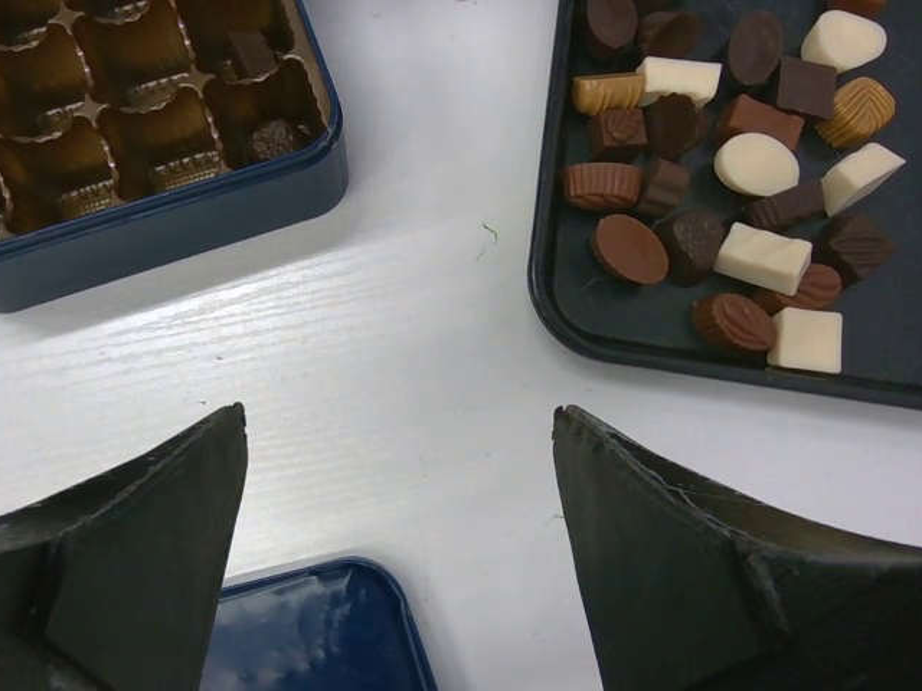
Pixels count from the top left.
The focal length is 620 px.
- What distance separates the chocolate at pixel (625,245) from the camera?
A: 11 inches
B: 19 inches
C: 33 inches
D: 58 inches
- A
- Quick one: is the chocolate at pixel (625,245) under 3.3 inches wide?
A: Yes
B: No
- A
